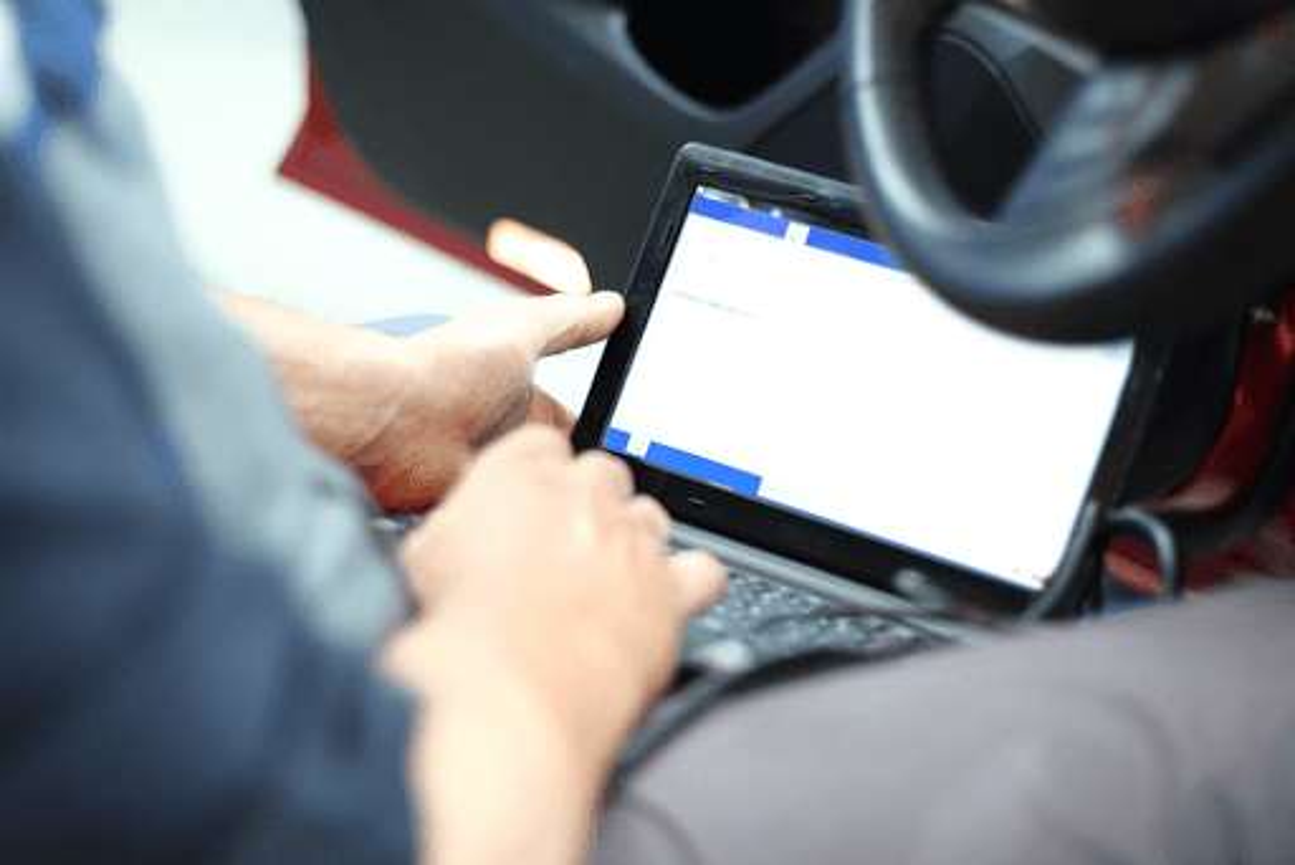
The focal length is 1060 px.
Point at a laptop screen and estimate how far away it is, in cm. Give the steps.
Position in the image: (861, 395)
Edges: (653, 309), (1088, 481)
Apparent size = √((1088 - 653)² + (481 - 309)²) = 468 px
Physical size ≈ 32.2 cm
Depth = focal length · physical size / apparent size = 1060 · 32.2 / 468 = 72.9 cm
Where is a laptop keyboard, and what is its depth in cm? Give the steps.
Position in the image: (785, 625)
Edges: (689, 623), (921, 636)
Apparent size = √((921 - 689)² + (636 - 623)²) = 232 px
Physical size ≈ 14.2 cm
Depth = focal length · physical size / apparent size = 1060 · 14.2 / 232 = 64.9 cm
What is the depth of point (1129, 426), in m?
0.671
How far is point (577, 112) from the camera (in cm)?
101.2
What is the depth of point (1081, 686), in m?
0.414
